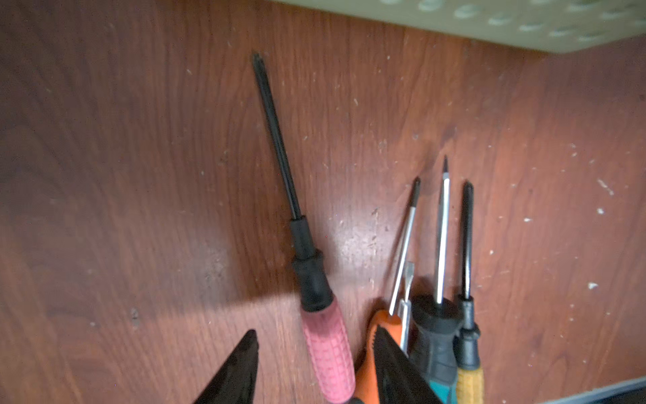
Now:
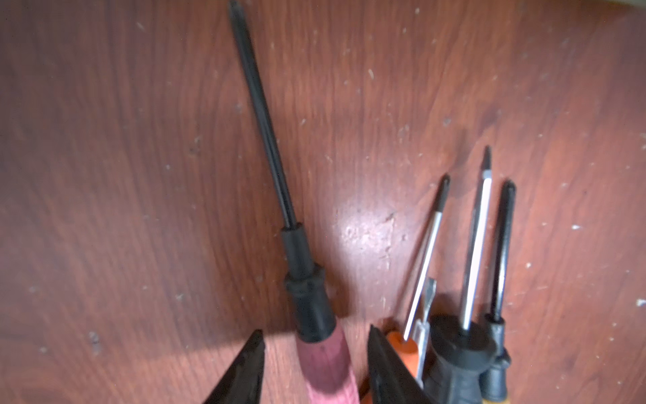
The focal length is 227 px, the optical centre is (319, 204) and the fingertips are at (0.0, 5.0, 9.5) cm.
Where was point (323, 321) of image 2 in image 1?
[322, 294]
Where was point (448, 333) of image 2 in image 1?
[425, 307]
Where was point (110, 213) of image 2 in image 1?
[156, 209]
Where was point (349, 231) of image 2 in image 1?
[342, 223]
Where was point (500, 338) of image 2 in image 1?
[470, 313]
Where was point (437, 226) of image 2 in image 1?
[412, 219]
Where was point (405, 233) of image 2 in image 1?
[387, 225]
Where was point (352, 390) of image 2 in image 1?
[347, 355]
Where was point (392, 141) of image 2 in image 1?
[373, 151]
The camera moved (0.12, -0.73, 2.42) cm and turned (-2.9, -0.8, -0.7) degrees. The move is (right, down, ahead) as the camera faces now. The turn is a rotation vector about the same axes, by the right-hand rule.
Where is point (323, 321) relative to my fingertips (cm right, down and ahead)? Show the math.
Match in image 1: (322, 294)
Lens distortion: small
Without the rotation = (322, 294) rotated by (2.9, 0.8, 0.7) degrees = (324, 281)
Disparity in y = 281 - 321 = -40 px
Pixels from centre = 281 - 204 = 77 px
Depth = (focal length · move down - pixels from centre · move ahead) / disparity = (227 · (-0.73) - 77 · 2.42) / (-40) = (-165.71 - 186.34) / (-40) = -352.05 / (-40) = 8.8 cm
Right of the camera ≈ 0.2 cm
Down from the camera ≈ 4.2 cm
Offset = (right, down, depth) - fingertips = (0.2, 4.2, 8.8) - (0.0, 5.0, 9.5) = (0.2, -0.8, -0.7) cm
Between the fingers? maybe
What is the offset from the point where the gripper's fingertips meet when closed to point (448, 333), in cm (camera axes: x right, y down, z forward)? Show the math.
Match in image 1: (425, 307)
Lens distortion: small
Without the rotation = (425, 307) rotated by (2.9, 0.8, 0.7) degrees = (425, 295)
Disparity in y = 295 - 333 = -38 px
Pixels from centre = 295 - 204 = 91 px
Depth = (focal length · move down - pixels from centre · move ahead) / disparity = (227 · (-0.73) - 91 · 2.42) / (-38) = (-165.71 - 220.22) / (-38) = -385.93 / (-38) = 10.2 cm
Right of the camera ≈ 5.8 cm
Down from the camera ≈ 5.4 cm
Offset = (right, down, depth) - fingertips = (5.8, 5.4, 10.2) - (0.0, 5.0, 9.5) = (5.8, 0.4, 0.7) cm
Between the fingers? no
